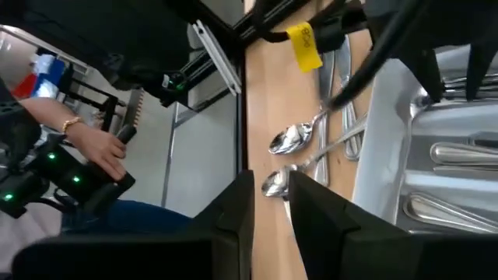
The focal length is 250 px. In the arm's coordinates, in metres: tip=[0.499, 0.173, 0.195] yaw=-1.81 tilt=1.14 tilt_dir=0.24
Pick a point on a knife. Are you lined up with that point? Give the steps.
Knife: at (345, 61)
Spot straight below the gripper: (408, 244)
Error right in the image ~ -0.002 m
Error up in the image ~ 0.226 m
Image right, in the arm's axes = (cos(yaw), sin(yaw)) = (cos(-1.81), sin(-1.81)) = (-0.237, -0.972)
Image up, in the arm's axes = (-sin(yaw), cos(yaw)) = (0.972, -0.237)
Move = error right * image right + error up * image up = -0.002 * (-0.237, -0.972) + 0.226 * (0.972, -0.237) = (0.220, -0.052) m
New position = tip + move = (0.499, 0.173) + (0.220, -0.052) = (0.719, 0.121) m
Distance to move = sqrt(0.220**2 + (-0.052)**2) = 0.226 m
Lined up (within 0.02 m)? 0.226 >= 0.02, so no
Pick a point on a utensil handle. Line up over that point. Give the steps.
Utensil handle: at (450, 154)
Spot straight below the gripper: (408, 244)
Error right in the image ~ 0.056 m
Error up in the image ~ 0.065 m
Image right, in the arm's axes = (cos(yaw), sin(yaw)) = (cos(-1.81), sin(-1.81)) = (-0.237, -0.972)
Image up, in the arm's axes = (-sin(yaw), cos(yaw)) = (0.972, -0.237)
Move = error right * image right + error up * image up = 0.056 * (-0.237, -0.972) + 0.065 * (0.972, -0.237) = (0.050, -0.070) m
New position = tip + move = (0.499, 0.173) + (0.050, -0.070) = (0.549, 0.103) m
Distance to move = sqrt(0.050**2 + (-0.070)**2) = 0.086 m
Lined up before moving (within 0.02 m)? 0.086 >= 0.02, so no
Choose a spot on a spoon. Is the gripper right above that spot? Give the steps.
Spoon: at (289, 141)
Spot straight below the gripper: (408, 244)
Error right in the image ~ -0.093 m
Error up in the image ~ 0.137 m
Image right, in the arm's axes = (cos(yaw), sin(yaw)) = (cos(-1.81), sin(-1.81)) = (-0.237, -0.972)
Image up, in the arm's axes = (-sin(yaw), cos(yaw)) = (0.972, -0.237)
Move = error right * image right + error up * image up = -0.093 * (-0.237, -0.972) + 0.137 * (0.972, -0.237) = (0.155, 0.058) m
New position = tip + move = (0.499, 0.173) + (0.155, 0.058) = (0.654, 0.231) m
Distance to move = sqrt(0.155**2 + 0.058**2) = 0.165 m
Lined up (within 0.02 m)? 0.165 >= 0.02, so no
